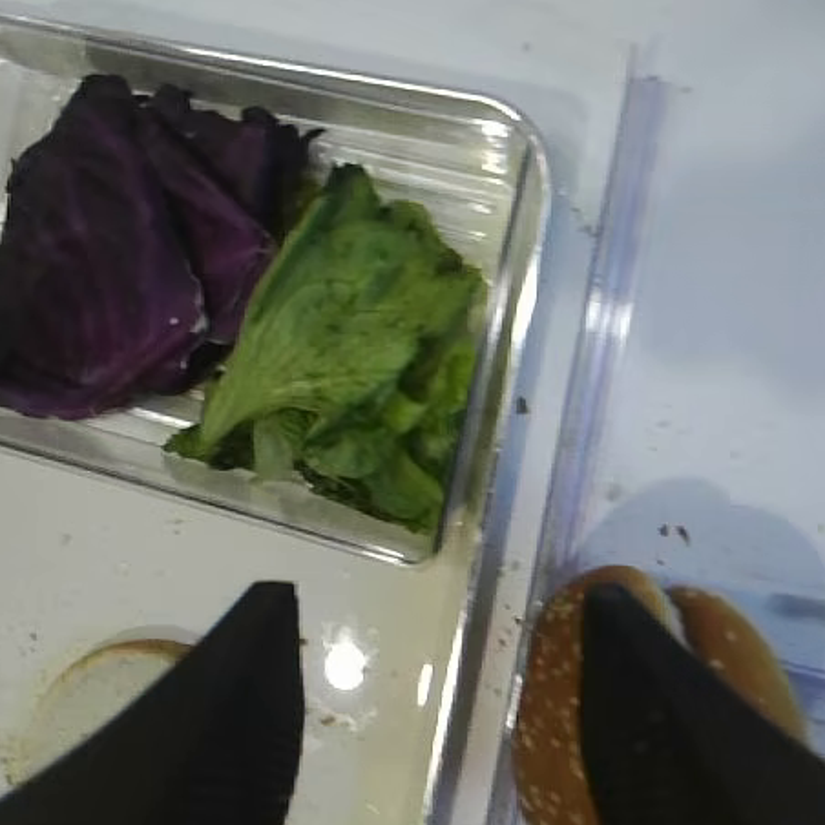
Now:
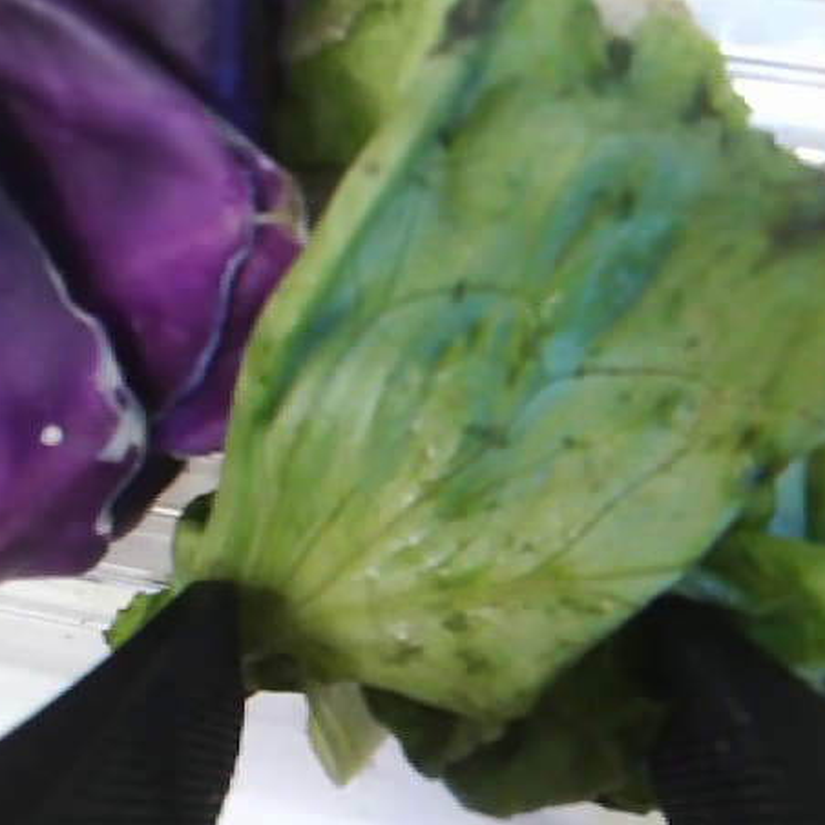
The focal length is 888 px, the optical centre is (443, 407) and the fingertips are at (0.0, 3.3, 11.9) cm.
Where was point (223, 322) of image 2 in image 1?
[242, 286]
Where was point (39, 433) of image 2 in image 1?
[169, 319]
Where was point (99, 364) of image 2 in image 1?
[196, 295]
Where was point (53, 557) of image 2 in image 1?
[159, 380]
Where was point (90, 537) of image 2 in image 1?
[177, 369]
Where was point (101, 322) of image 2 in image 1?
[200, 281]
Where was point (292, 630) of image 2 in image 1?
[256, 391]
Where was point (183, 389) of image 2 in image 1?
[224, 311]
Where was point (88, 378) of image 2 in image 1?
[191, 300]
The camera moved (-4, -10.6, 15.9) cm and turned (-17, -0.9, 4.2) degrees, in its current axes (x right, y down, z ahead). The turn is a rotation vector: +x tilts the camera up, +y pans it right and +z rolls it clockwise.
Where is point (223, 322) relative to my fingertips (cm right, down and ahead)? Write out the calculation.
Match in image 1: (242, 286)
Lens distortion: small
Without the rotation = (242, 286) rotated by (17, 0.9, -4.2) degrees = (220, 15)
Parallax in y = 15 - 322 = -307 px
Pixels from centre = 15 - 407 = -392 px
Depth = (focal length * move down - pixels from centre * move ahead) / parallax = (888 * (-10.6) - (-392) * 15.9) / (-307) = (-9412.8 - (-6232.8)) / (-307) = -3180 / (-307) = 10.4 cm
Right of the camera = (x - centre x) * depth / focal length = (223 - 443) * 10.4 / 888 = -2.6 cm
Down from the camera = (y - centre y) * depth / focal length = (322 - 407) * 10.4 / 888 = -1.0 cm
From the fingertips = (right, down, depth) - fingertips = (-2.6, -1.0, 10.4) - (0.0, 3.3, 11.9) = (-2.6, -4.3, -1.5) cm
Is that point where the fingertips would close? no
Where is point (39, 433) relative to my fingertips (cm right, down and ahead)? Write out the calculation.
Match in image 1: (169, 319)
Lens distortion: small
Without the rotation = (169, 319) rotated by (17, 0.9, -4.2) degrees = (148, 60)
Parallax in y = 60 - 433 = -373 px
Pixels from centre = 60 - 407 = -347 px
Depth = (focal length * move down - pixels from centre * move ahead) / parallax = (888 * (-10.6) - (-347) * 15.9) / (-373) = (-9412.8 - (-5517.3)) / (-373) = -3895.5 / (-373) = 10.4 cm
Right of the camera = (x - centre x) * depth / focal length = (39 - 443) * 10.4 / 888 = -4.7 cm
Down from the camera = (y - centre y) * depth / focal length = (433 - 407) * 10.4 / 888 = 0.3 cm
From the fingertips = (right, down, depth) - fingertips = (-4.7, 0.3, 10.4) - (0.0, 3.3, 11.9) = (-4.7, -3.0, -1.5) cm
Is that point where the fingertips would close? no
